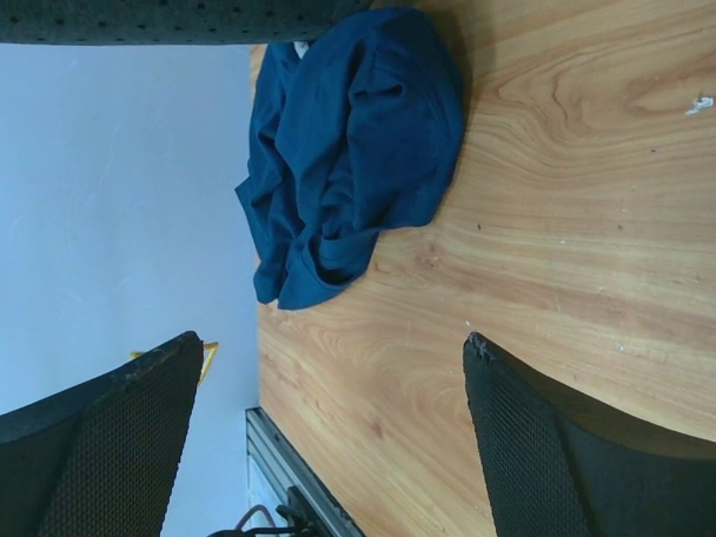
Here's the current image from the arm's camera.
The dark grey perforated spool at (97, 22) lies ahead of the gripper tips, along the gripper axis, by 9 in.
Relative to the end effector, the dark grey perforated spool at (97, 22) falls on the left.
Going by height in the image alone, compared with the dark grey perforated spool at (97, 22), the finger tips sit lower.
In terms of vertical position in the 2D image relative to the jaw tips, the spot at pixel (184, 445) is further down.
